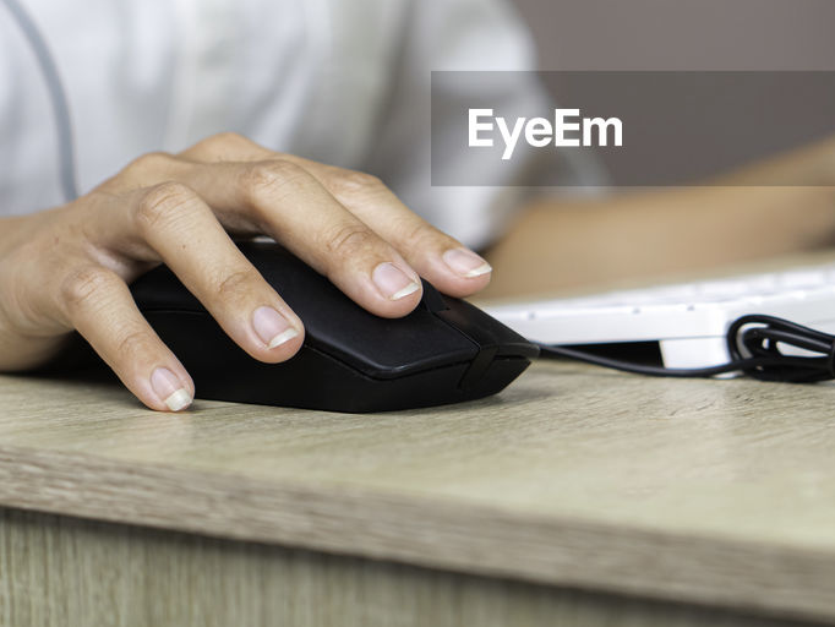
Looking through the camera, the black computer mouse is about 65.0 cm away.
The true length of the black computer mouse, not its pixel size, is 10.7 cm.
